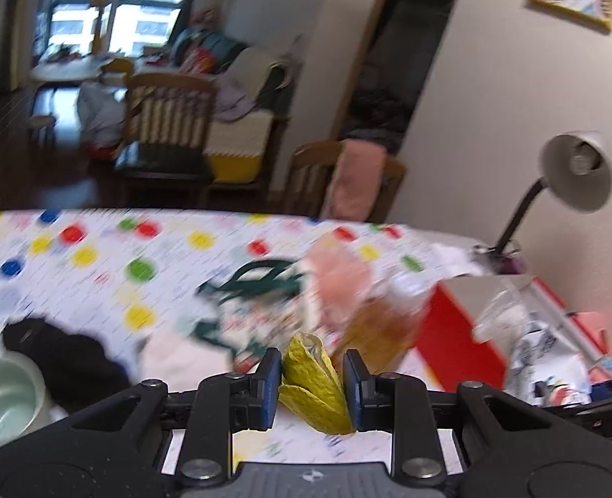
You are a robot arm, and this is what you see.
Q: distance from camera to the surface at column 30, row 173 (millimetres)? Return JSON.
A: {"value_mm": 1956}
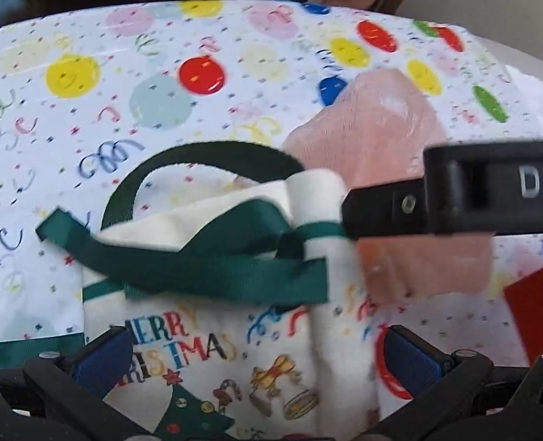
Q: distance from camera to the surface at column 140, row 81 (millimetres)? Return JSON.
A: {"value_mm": 256}
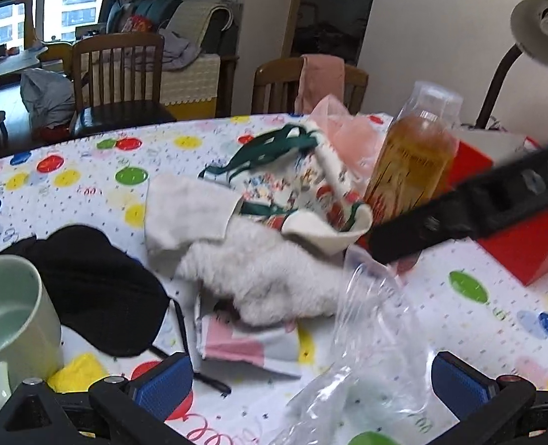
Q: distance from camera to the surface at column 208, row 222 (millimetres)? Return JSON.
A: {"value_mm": 296}
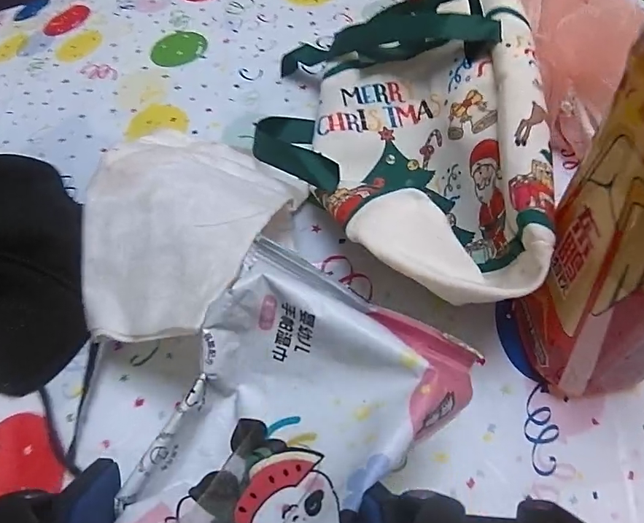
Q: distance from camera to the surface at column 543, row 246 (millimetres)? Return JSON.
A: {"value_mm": 178}
